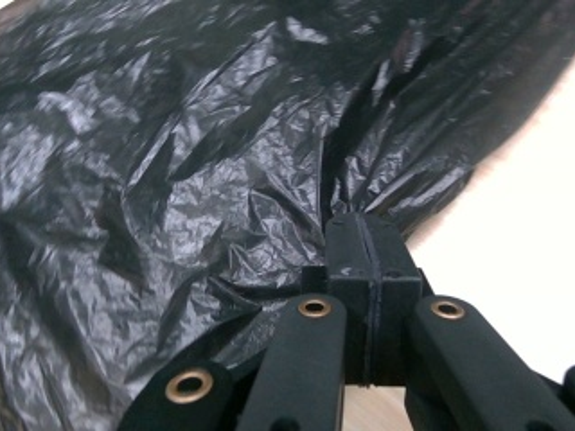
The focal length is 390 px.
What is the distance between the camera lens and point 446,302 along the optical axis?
71mm

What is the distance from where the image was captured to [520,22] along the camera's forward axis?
17.5cm

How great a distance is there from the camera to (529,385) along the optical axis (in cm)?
5.1

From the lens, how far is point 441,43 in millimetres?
176

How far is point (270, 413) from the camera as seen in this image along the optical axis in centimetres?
5.1

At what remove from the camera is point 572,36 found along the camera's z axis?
164mm

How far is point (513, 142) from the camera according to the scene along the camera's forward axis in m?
0.147

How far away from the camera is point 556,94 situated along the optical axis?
6.06 inches

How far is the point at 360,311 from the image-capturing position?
7.9 cm
